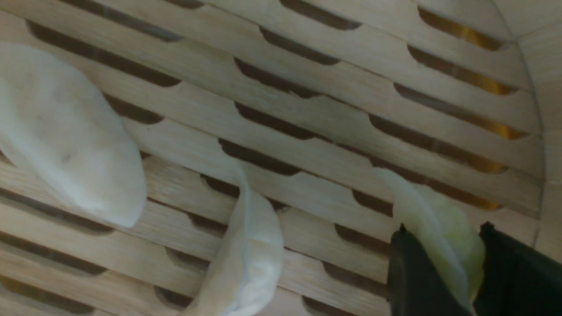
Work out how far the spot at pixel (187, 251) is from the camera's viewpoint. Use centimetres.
13.9 cm.
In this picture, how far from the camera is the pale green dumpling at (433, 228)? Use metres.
0.115 m.
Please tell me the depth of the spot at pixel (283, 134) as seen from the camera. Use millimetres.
140 mm.
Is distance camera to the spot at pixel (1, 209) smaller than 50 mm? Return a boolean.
False
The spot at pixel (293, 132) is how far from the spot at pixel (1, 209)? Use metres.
0.101 m.
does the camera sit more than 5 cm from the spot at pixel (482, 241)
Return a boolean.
True
